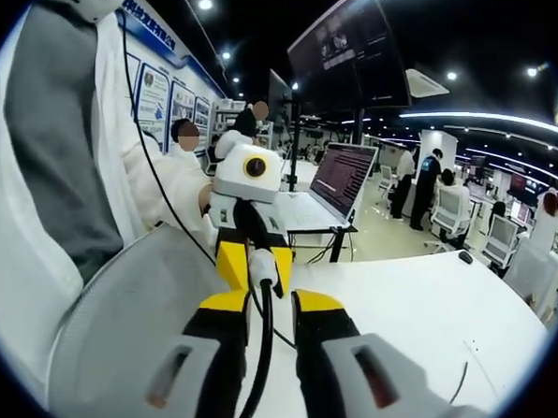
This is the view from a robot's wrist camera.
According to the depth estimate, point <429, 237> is 2.68 m from the camera.
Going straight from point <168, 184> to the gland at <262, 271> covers 0.24 m.
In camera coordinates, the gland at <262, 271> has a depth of 0.14 m.
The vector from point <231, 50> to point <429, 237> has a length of 5.08 m.
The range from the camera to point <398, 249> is 2.33 m.
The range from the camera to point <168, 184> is 0.28 m.
